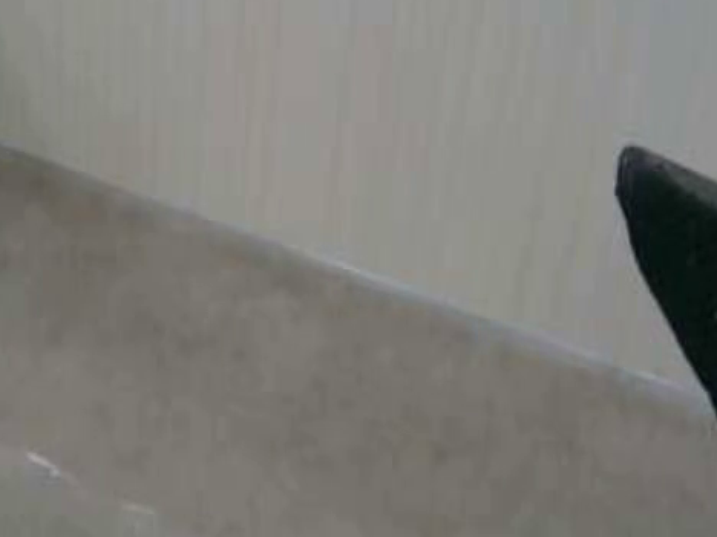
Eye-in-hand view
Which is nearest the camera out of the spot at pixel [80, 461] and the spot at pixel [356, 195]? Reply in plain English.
the spot at pixel [80, 461]
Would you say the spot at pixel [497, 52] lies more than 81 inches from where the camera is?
no
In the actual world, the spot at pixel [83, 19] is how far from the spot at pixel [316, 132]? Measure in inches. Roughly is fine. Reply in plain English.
Just about 14 inches.
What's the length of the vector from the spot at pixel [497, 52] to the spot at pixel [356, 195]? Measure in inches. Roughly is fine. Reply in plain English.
I'd say 9 inches.
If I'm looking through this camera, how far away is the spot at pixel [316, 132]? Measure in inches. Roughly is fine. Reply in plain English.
Roughly 38 inches.
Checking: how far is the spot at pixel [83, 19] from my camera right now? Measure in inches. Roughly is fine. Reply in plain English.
Around 39 inches.
